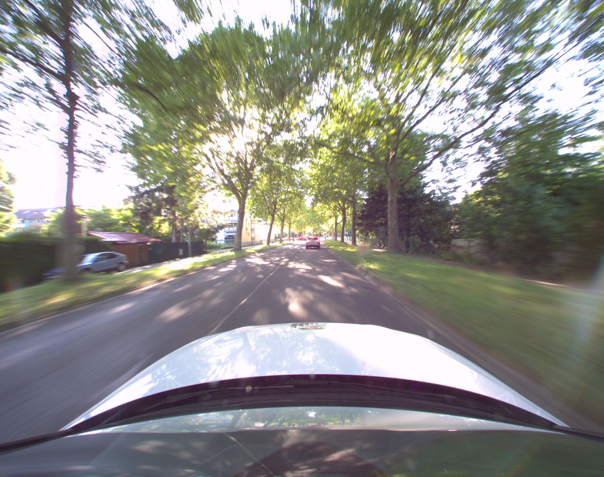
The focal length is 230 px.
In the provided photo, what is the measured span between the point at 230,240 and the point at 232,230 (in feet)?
25.7

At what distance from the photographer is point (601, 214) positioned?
28.4ft

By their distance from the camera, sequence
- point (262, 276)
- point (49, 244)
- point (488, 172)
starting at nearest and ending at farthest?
1. point (262, 276)
2. point (49, 244)
3. point (488, 172)

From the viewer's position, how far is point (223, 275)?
904cm

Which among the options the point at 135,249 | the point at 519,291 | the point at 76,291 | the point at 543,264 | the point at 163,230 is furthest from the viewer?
the point at 163,230

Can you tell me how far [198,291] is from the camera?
6.50 metres

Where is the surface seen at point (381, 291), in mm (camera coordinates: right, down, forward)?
(2065, 1460, 6205)

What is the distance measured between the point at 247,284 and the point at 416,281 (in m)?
5.13

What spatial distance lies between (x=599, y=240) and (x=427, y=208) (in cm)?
1494

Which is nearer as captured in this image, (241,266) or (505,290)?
(505,290)

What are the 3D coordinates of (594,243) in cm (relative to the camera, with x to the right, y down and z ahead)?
(1125, 23, 881)

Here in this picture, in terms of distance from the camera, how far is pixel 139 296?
5978 mm

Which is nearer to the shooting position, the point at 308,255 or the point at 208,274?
the point at 208,274

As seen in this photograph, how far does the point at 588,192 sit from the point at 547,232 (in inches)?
83.2

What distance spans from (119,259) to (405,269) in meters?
17.1

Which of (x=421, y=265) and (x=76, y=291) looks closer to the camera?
(x=76, y=291)

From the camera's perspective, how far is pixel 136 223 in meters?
27.0

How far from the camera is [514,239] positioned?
459 inches

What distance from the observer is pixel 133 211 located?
2465cm

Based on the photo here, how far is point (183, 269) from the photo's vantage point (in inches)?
397

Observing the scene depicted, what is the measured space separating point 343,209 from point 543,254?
35598mm

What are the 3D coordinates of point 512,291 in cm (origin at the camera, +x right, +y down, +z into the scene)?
(463, 120, 506)

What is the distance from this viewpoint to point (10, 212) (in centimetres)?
2592
